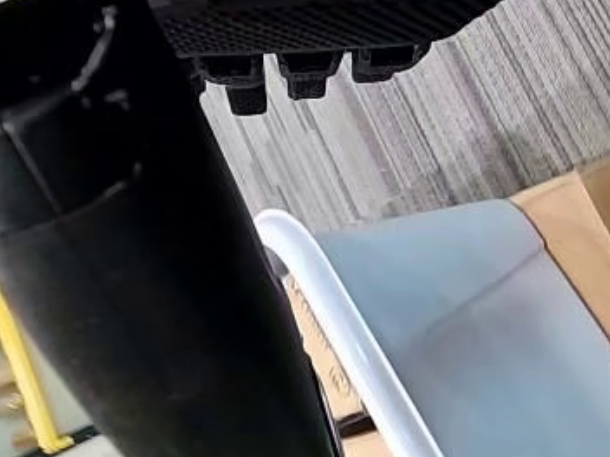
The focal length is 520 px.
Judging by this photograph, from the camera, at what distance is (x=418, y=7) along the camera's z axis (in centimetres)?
7.3

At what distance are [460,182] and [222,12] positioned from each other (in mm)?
838

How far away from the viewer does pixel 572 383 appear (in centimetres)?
49.7

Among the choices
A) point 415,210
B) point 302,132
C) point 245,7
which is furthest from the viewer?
point 302,132

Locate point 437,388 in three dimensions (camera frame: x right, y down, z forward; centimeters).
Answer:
(10.0, 12.2, 40.9)

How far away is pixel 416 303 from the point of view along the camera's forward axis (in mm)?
444

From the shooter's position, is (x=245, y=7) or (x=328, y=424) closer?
(x=245, y=7)

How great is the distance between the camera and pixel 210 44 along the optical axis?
0.266ft

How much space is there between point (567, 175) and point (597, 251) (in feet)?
0.284

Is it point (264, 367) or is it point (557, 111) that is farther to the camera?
point (557, 111)

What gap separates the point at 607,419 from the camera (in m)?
0.497

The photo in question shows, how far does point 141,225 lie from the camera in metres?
0.060

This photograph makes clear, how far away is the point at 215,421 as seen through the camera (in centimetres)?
7.6

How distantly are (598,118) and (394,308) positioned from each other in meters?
0.434

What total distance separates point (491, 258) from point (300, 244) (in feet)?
0.669

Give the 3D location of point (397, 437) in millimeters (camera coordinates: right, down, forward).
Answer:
(64, 148, 376)

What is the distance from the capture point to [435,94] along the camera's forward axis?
0.865 m

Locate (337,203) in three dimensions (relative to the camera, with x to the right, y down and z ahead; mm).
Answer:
(64, -55, 1127)

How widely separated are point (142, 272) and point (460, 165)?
2.777 feet

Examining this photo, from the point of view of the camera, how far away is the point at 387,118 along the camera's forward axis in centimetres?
95.7

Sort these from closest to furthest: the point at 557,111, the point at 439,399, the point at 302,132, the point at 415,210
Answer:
the point at 439,399 < the point at 557,111 < the point at 415,210 < the point at 302,132

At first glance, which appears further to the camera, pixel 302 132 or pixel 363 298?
pixel 302 132

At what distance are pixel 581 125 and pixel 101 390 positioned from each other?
75.1 centimetres
